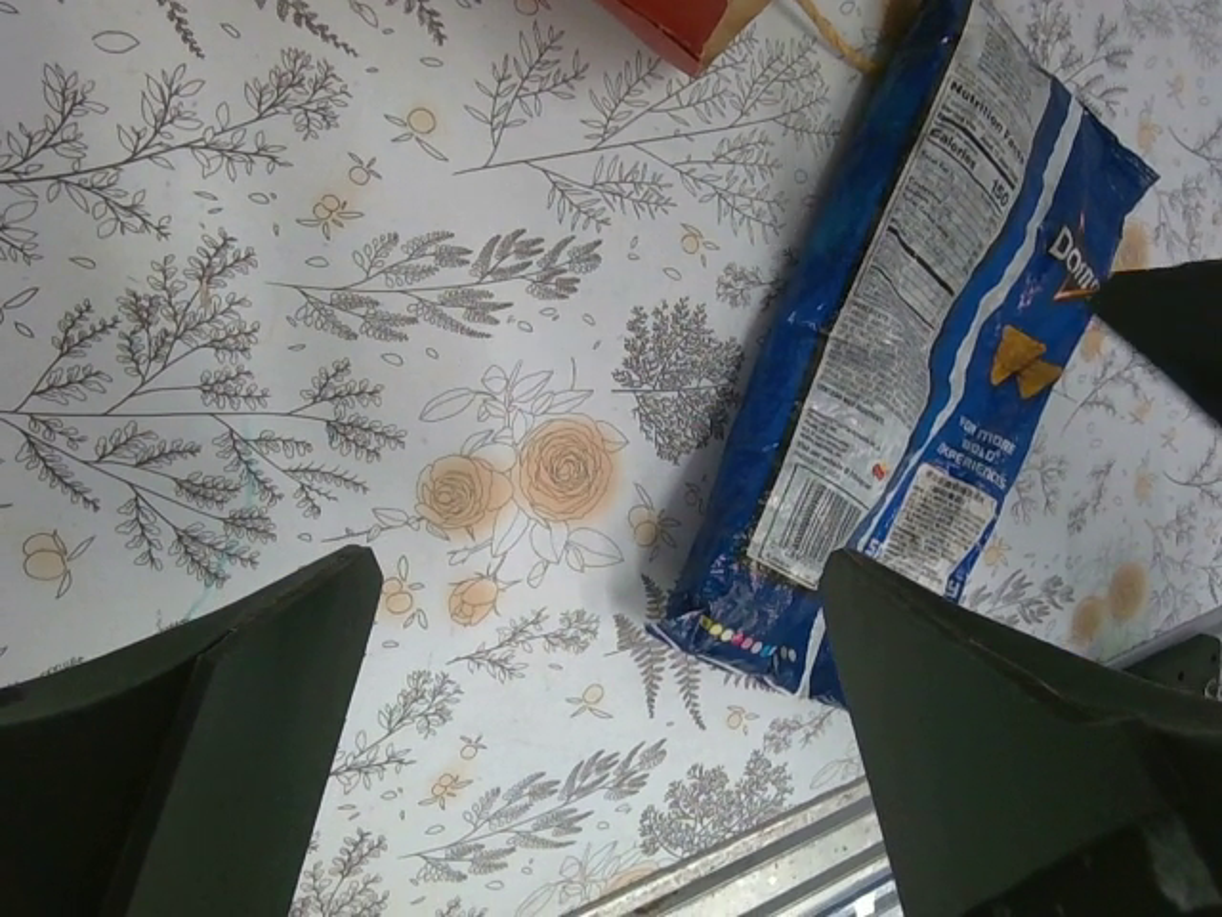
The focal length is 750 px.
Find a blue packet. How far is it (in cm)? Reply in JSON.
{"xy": [930, 319], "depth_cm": 31.3}
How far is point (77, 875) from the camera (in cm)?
6.9
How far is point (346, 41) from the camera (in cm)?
22.5
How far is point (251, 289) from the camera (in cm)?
22.2
